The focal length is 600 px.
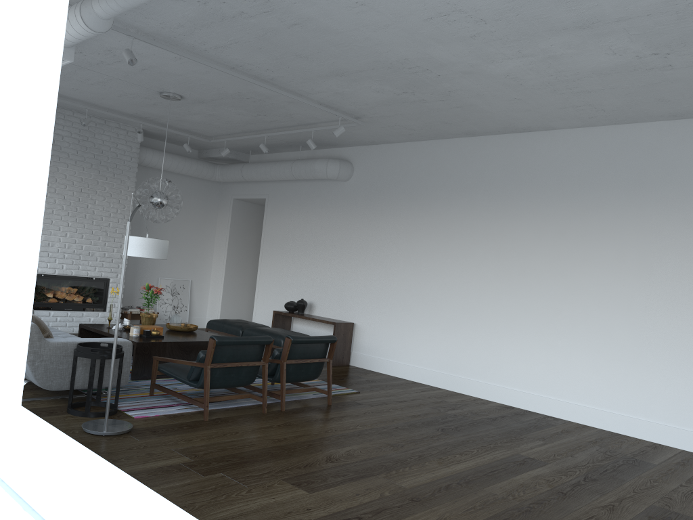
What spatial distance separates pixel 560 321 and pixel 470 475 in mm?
2943

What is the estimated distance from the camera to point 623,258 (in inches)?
247

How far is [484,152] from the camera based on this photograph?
24.6ft

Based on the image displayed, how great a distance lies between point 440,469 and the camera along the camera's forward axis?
4.34 meters

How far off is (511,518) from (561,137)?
4650mm

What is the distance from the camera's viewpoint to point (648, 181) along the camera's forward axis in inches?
243

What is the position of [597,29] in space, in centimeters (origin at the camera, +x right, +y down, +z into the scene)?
(176, -161, 420)

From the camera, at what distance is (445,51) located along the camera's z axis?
16.1ft

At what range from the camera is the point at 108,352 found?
15.6 ft

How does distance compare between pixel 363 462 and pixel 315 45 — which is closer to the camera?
pixel 363 462

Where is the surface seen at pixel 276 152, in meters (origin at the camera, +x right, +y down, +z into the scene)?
(-1.19, -1.83, 10.17)

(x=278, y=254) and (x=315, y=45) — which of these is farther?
(x=278, y=254)

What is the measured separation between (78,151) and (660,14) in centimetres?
766

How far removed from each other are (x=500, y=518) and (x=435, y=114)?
180 inches

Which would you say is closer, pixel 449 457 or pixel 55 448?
pixel 55 448

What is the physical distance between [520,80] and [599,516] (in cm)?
362

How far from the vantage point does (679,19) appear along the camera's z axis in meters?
3.93

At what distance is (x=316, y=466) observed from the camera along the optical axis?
4103mm

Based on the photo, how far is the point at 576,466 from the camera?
4.80 meters

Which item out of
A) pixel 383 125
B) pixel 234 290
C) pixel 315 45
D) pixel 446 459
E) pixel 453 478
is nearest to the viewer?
pixel 453 478

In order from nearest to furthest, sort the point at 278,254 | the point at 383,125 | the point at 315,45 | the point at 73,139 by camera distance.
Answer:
the point at 315,45, the point at 383,125, the point at 73,139, the point at 278,254

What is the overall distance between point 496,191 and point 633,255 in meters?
1.79

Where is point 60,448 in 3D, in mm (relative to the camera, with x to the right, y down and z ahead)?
(-1051, 693, 2205)
